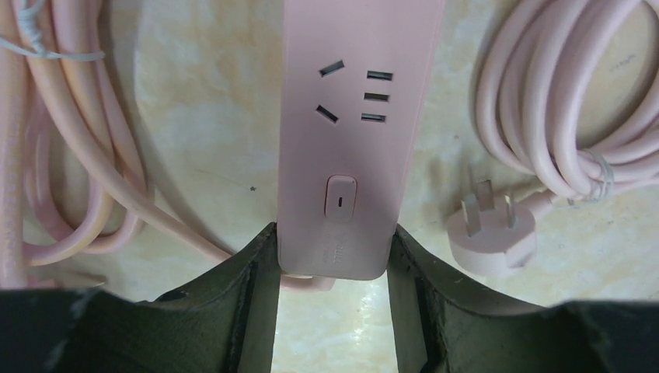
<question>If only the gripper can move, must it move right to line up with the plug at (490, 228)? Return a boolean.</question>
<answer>True</answer>
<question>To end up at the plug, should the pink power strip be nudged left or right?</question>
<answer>right</answer>
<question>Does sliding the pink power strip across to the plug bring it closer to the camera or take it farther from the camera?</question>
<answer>farther</answer>
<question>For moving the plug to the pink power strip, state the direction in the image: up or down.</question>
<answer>up</answer>
